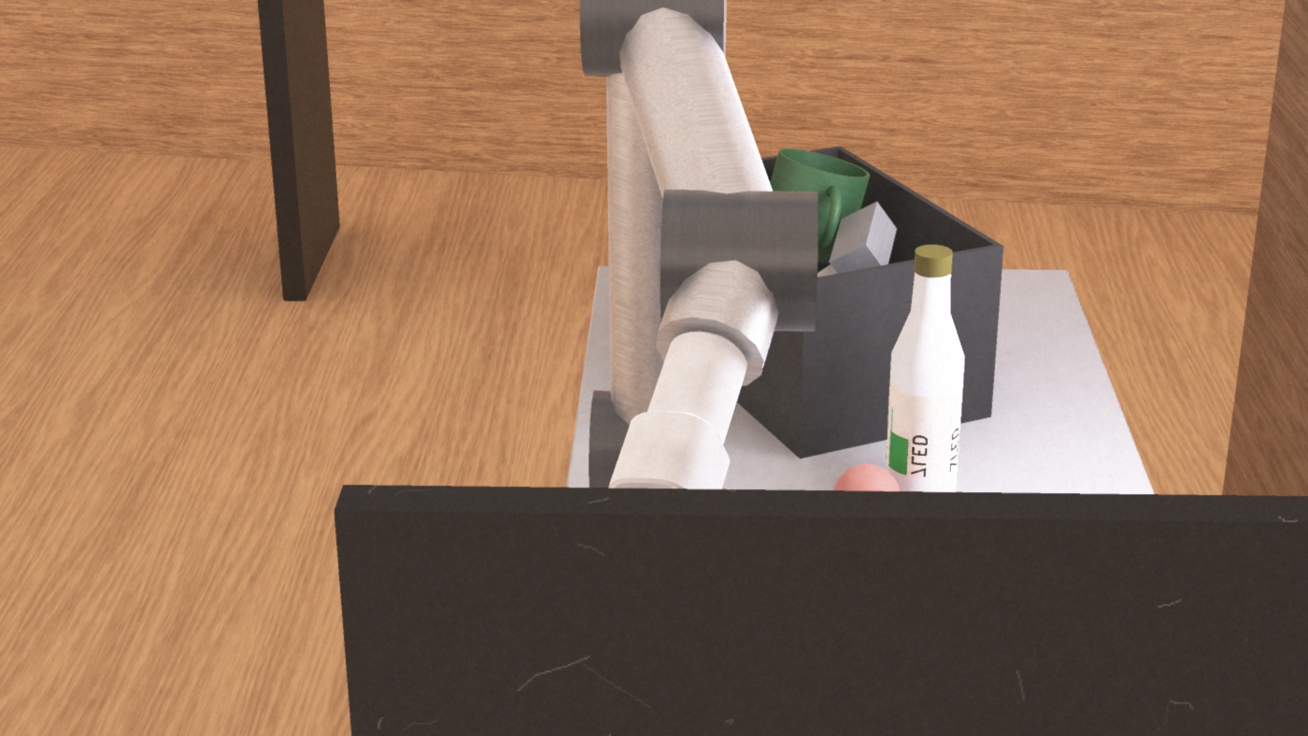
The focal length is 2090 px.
depth of the block at x=863, y=240
(in m) A rough figure will do. Tell me briefly.
Roughly 1.9 metres.

How far away from the viewer does the bottle at x=926, y=383 sit in m? A rough figure will do. Tell me briefly.
The camera is 1.7 metres from the bottle at x=926, y=383.

Figure out whether the surface at x=444, y=148 or the surface at x=822, y=226 is nearer the camera. Tell me briefly.
That's the surface at x=822, y=226.

Of the surface at x=710, y=333 and the surface at x=860, y=345, which sits deeper in the scene? Tell me briefly.
The surface at x=860, y=345 is farther.

